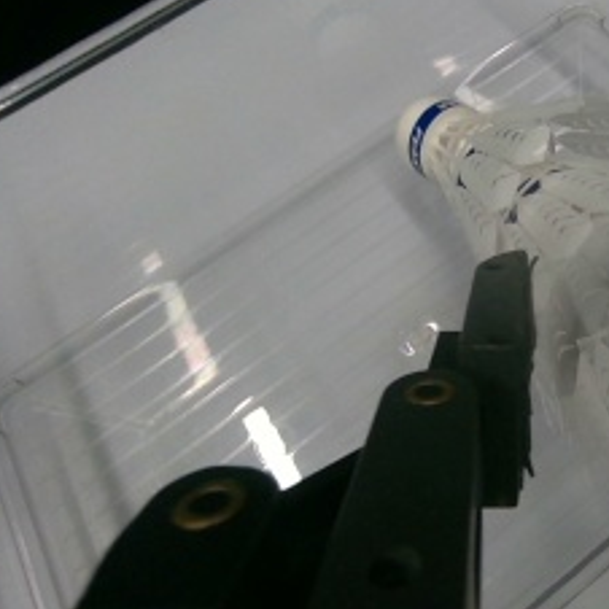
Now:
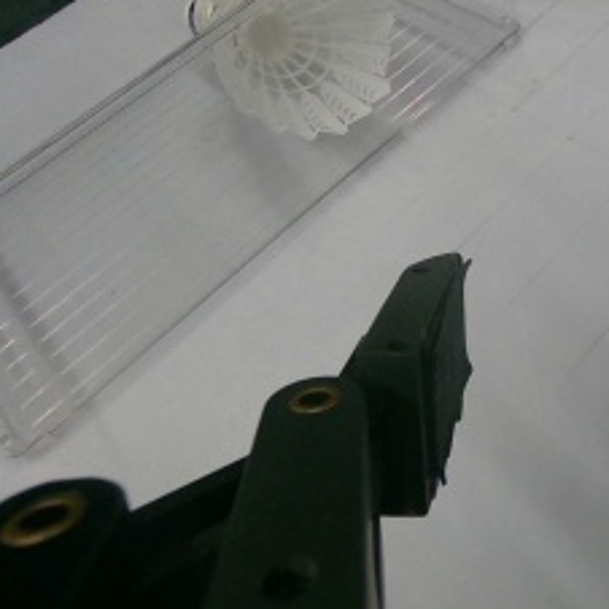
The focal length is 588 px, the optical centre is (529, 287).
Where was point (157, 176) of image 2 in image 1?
[337, 386]
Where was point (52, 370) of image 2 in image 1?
out of view
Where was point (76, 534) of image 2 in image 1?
on the gripper
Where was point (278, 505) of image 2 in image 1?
on the gripper
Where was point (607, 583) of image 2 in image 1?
out of view
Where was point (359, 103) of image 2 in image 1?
out of view
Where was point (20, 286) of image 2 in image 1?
hidden
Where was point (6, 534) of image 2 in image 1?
on the gripper
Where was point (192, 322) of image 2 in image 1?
out of view
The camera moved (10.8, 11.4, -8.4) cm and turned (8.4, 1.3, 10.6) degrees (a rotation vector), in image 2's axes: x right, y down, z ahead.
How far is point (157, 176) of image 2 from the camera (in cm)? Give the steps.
Same point in image 1: (337, 386)
Lens distortion: small
Without the rotation = (337, 386) rotated by (-8.4, -1.3, -10.6) degrees = (345, 515)
Parallax in y = 515 - 176 = 339 px
Pixels from centre = 515 - 287 = 228 px
Depth = (focal length · move down - pixels from centre · move ahead) / parallax = (588 · 11.4 - 228 · (-8.4)) / 339 = (6703.2 - (-1915.2)) / 339 = 8618.4 / 339 = 25.4 cm
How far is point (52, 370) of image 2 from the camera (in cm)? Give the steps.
Same point in image 1: out of view, so can't triangulate
Estimated depth ≈ 20.9 cm
